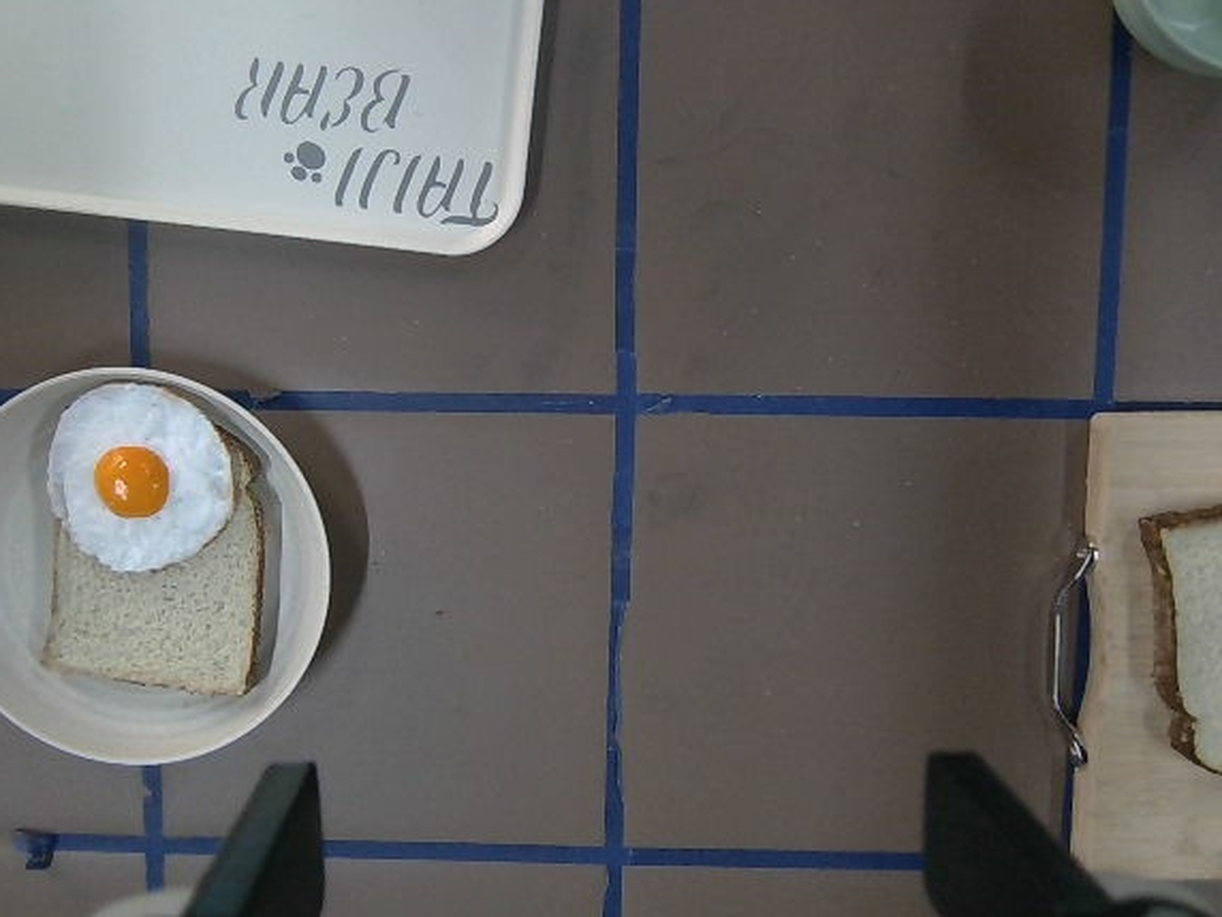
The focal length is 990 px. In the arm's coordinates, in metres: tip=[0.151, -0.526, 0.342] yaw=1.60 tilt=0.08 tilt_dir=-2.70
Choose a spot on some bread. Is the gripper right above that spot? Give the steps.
Bread: pixel (1182, 544)
Spot straight below the gripper: (592, 509)
Gap right in the picture: about 0.279 m
Gap up in the picture: about -0.020 m
Picture right, in the arm's axes = (cos(yaw), sin(yaw)) = (cos(1.60), sin(1.60)) = (-0.029, 1.000)
Picture up, in the arm's axes = (-sin(yaw), cos(yaw)) = (-1.000, -0.029)
Move = gap right * picture right + gap up * picture up = 0.279 * (-0.029, 1.000) + (-0.020) * (-1.000, -0.029) = (0.012, 0.280) m
Target = tip + move = (0.151, -0.526) + (0.012, 0.280) = (0.163, -0.246) m
Length of the move = sqrt(0.012^2 + 0.280^2) = 0.280 m
Lined up (within 0.02 m)? 0.280 >= 0.02, so no
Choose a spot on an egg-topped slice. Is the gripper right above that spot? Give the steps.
Egg-topped slice: pixel (142, 484)
Spot straight below the gripper: (592, 509)
Gap right in the picture: about -0.215 m
Gap up in the picture: about 0.021 m
Picture right, in the arm's axes = (cos(yaw), sin(yaw)) = (cos(1.60), sin(1.60)) = (-0.029, 1.000)
Picture up, in the arm's axes = (-sin(yaw), cos(yaw)) = (-1.000, -0.029)
Move = gap right * picture right + gap up * picture up = -0.215 * (-0.029, 1.000) + 0.021 * (-1.000, -0.029) = (-0.015, -0.216) m
Target = tip + move = (0.151, -0.526) + (-0.015, -0.216) = (0.136, -0.742) m
Length of the move = sqrt((-0.015)^2 + (-0.216)^2) = 0.217 m
Lined up (within 0.02 m)? 0.217 >= 0.02, so no
